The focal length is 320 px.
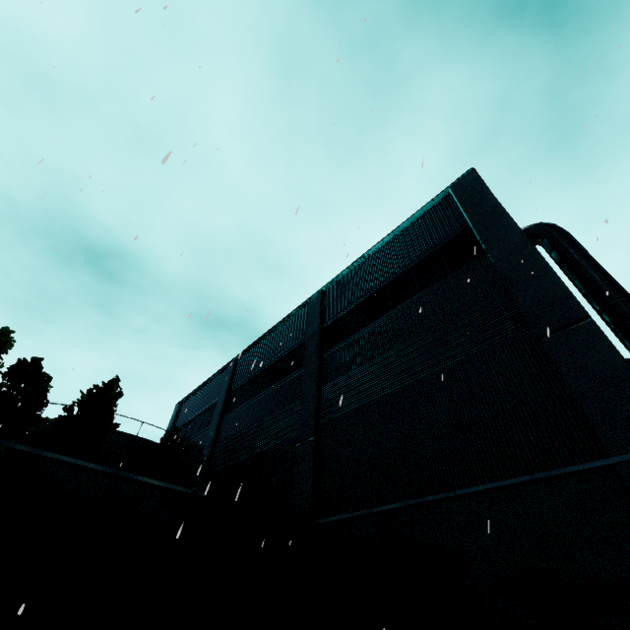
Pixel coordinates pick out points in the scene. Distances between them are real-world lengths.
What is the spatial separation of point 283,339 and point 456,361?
10.0 metres

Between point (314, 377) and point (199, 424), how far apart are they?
37.9 ft

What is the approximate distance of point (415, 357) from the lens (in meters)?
9.21

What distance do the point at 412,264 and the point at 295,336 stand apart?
6.86 m

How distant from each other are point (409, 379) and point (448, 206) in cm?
687

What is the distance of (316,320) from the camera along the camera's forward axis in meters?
14.5

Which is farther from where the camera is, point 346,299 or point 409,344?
point 346,299

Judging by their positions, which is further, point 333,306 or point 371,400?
point 333,306

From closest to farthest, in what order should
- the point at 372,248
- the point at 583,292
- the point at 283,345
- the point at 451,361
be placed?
the point at 451,361 → the point at 583,292 → the point at 372,248 → the point at 283,345

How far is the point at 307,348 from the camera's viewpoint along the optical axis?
13.8 metres

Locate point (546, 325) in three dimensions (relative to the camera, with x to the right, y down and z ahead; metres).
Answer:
(4.92, 0.22, 6.68)

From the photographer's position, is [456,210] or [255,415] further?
[255,415]

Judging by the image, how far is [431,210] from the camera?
12391mm

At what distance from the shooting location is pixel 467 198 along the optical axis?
10781 millimetres

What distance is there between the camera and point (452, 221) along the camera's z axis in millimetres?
11078

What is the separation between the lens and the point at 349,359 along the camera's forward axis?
37.8ft

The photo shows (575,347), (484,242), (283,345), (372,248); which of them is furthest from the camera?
(283,345)

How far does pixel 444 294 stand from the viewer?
962 centimetres

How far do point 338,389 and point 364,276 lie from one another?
5.18m

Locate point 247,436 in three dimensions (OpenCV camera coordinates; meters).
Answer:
(-3.07, 5.53, 14.32)

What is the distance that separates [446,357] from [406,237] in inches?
241

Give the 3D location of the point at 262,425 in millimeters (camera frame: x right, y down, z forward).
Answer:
(-2311, 4859, 13820)

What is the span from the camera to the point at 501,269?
8.26m
